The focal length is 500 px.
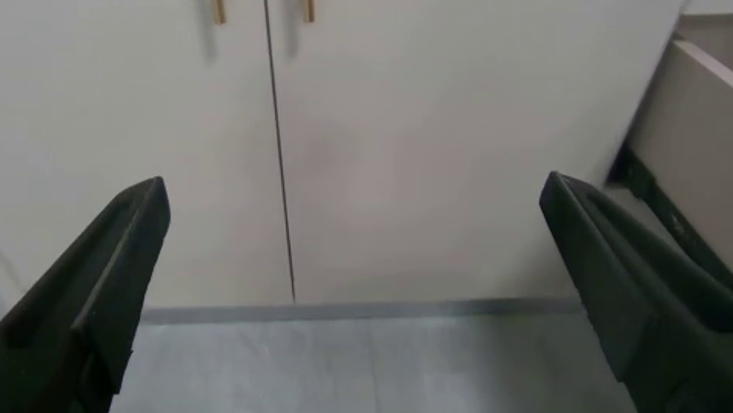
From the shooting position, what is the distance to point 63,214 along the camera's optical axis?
1.991ft

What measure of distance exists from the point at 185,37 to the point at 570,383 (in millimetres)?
791

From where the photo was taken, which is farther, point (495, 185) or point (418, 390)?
point (418, 390)

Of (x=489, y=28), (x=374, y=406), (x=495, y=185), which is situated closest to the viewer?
(x=489, y=28)

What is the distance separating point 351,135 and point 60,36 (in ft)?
1.055

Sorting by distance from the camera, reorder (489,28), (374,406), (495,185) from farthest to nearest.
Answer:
(374,406) → (495,185) → (489,28)

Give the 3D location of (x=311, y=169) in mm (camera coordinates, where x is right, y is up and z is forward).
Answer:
(-69, 46, 616)

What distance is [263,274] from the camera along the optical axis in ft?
2.416

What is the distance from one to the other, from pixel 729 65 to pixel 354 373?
666 millimetres

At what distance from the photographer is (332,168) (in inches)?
24.31

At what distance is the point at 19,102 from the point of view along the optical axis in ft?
1.637

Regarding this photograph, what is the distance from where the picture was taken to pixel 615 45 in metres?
0.549

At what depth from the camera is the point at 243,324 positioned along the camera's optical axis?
885mm

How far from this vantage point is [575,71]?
0.564 meters

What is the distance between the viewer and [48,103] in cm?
50.5

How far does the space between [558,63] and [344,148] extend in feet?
0.828

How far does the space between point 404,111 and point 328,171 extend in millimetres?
121

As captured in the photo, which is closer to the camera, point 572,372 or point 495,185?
point 495,185

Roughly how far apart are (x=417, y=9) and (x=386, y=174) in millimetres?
207

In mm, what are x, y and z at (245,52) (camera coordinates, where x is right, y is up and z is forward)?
(-125, 159, 503)

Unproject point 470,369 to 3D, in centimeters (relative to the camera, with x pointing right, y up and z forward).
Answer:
(17.8, -27.8, 85.9)

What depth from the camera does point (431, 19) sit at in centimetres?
50.4

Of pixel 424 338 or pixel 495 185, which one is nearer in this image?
pixel 495 185
